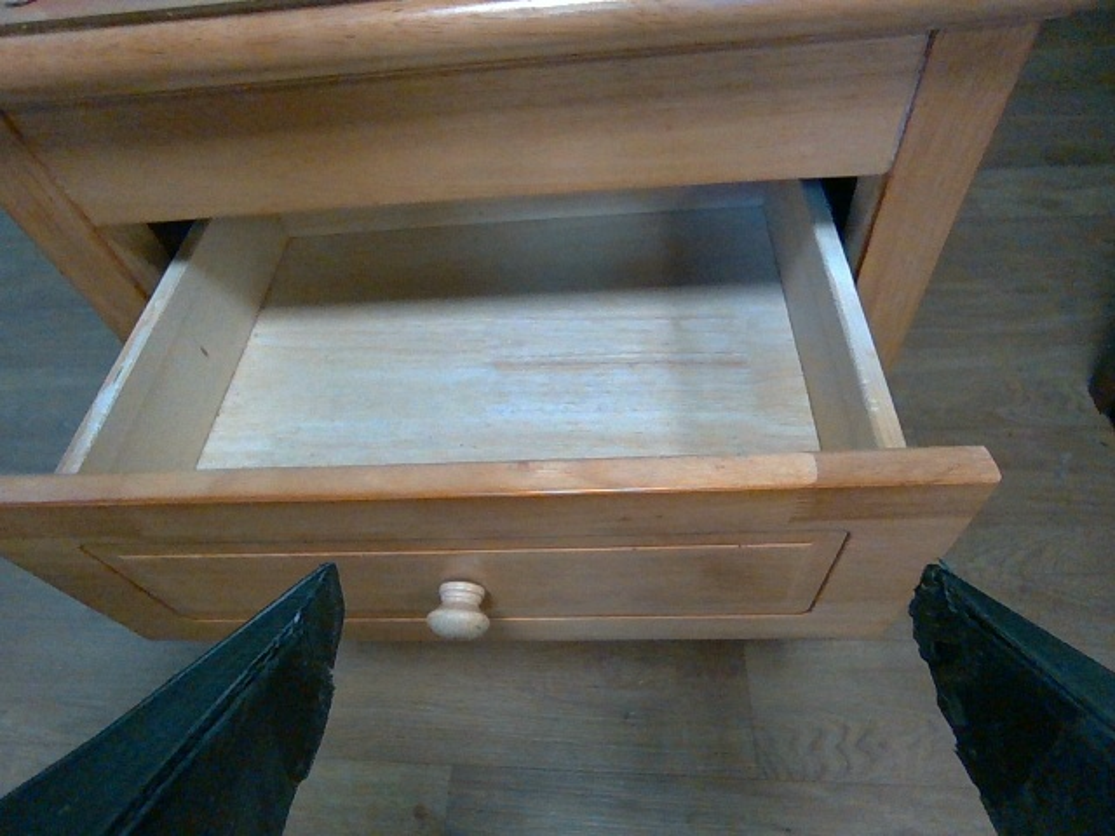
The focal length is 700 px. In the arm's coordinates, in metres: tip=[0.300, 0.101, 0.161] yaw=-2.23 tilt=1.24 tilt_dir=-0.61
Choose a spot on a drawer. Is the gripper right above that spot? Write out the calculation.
Drawer: pixel (525, 373)
Where the gripper would land: below the image
Offset right in the image: about -0.052 m
Offset up in the image: about 0.228 m
Image right, in the arm's axes = (cos(yaw), sin(yaw)) = (cos(-2.23), sin(-2.23)) = (-0.612, -0.790)
Image up, in the arm's axes = (-sin(yaw), cos(yaw)) = (0.790, -0.612)
Move = offset right * image right + offset up * image up = -0.052 * (-0.612, -0.790) + 0.228 * (0.790, -0.612) = (0.212, -0.098) m
New position = tip + move = (0.300, 0.101) + (0.212, -0.098) = (0.512, 0.003) m
Distance to move = sqrt(0.212^2 + (-0.098)^2) = 0.234 m
Lined up (within 0.02 m)? 0.234 >= 0.02, so no
